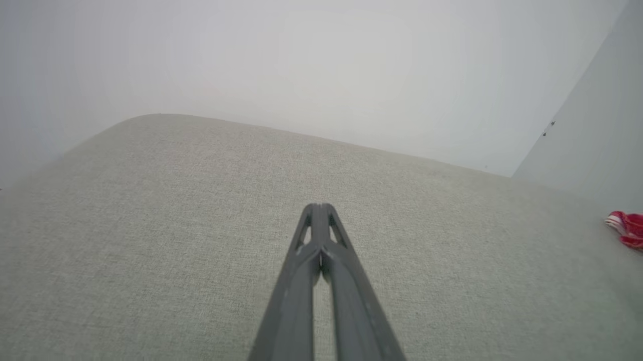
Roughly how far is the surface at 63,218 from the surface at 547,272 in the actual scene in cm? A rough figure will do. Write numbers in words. Fifty-three centimetres
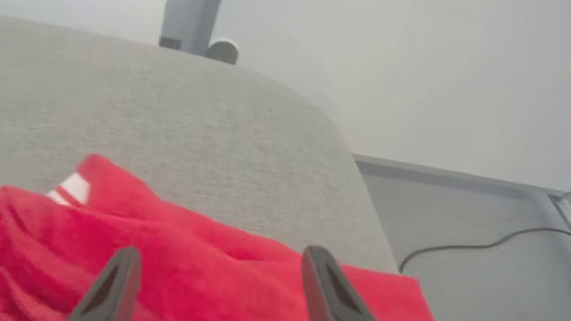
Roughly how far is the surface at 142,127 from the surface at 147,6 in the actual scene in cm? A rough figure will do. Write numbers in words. Twenty-six centimetres
